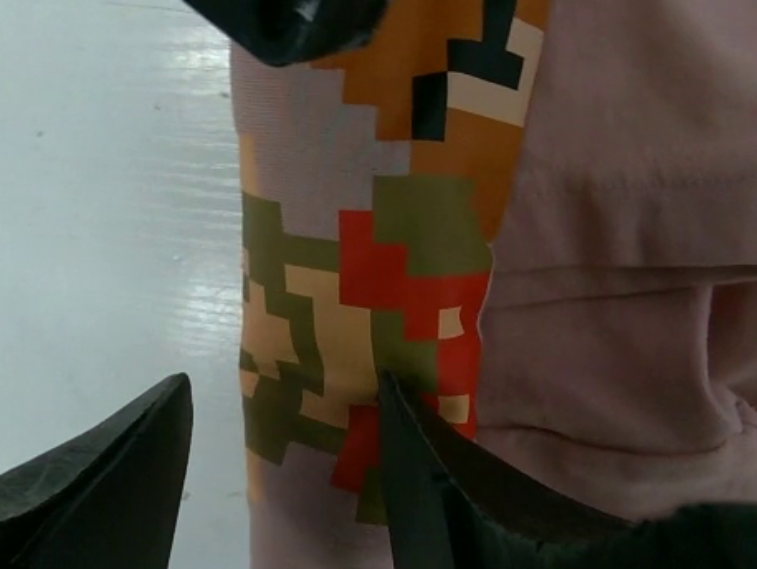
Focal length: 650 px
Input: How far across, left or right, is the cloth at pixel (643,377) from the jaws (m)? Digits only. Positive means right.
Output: 0.087
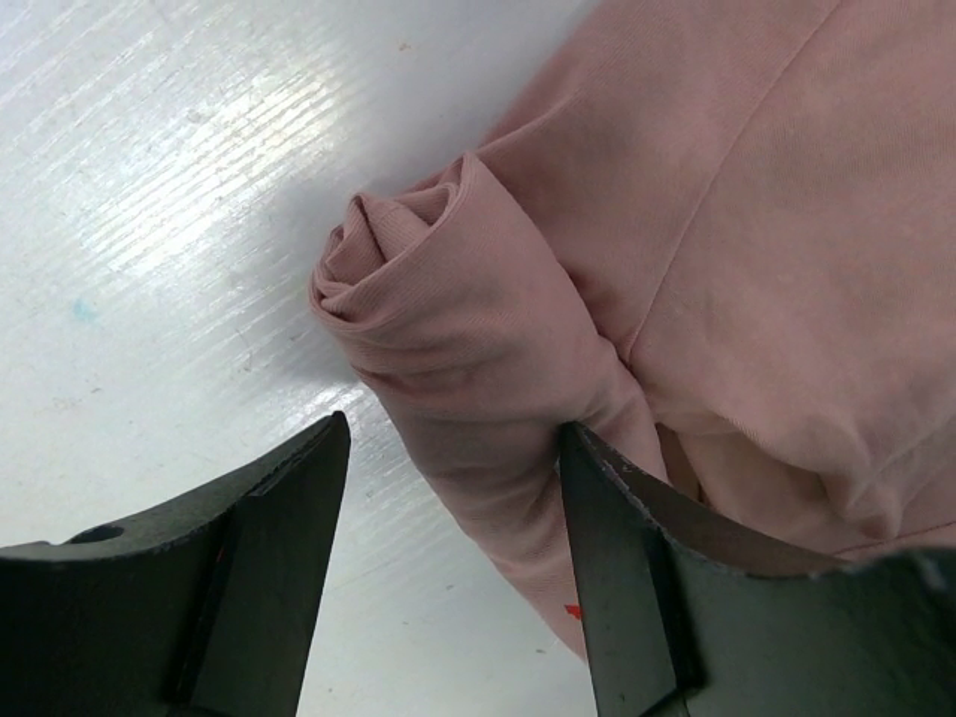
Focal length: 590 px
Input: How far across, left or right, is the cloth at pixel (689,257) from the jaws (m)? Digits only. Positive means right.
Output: 0.062
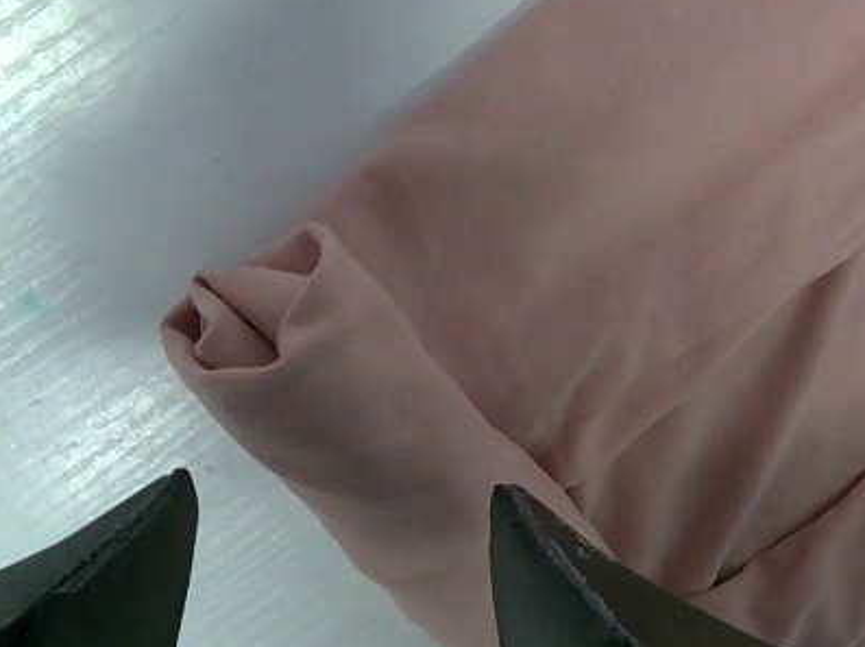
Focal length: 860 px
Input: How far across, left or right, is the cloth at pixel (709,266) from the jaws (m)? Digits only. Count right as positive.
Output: 0.083
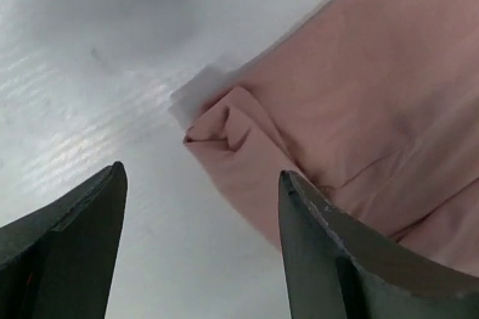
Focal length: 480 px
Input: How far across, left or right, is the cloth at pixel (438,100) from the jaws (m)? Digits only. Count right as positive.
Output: 0.127
